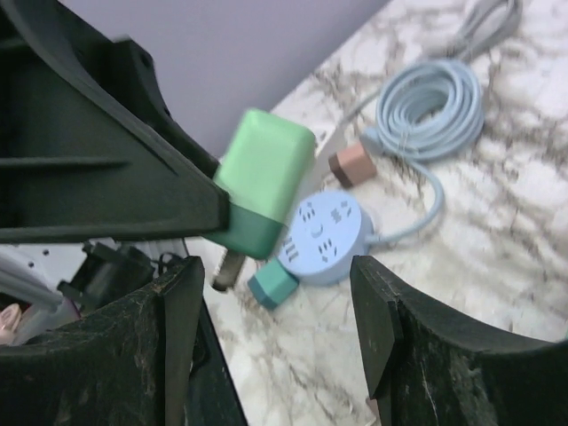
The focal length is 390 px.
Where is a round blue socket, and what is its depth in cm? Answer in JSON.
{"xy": [326, 234], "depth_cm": 41.5}
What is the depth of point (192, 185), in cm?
11.7
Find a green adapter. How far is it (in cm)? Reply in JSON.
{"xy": [263, 182], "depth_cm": 12.2}
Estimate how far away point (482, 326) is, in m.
0.08
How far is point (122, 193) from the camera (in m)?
0.12
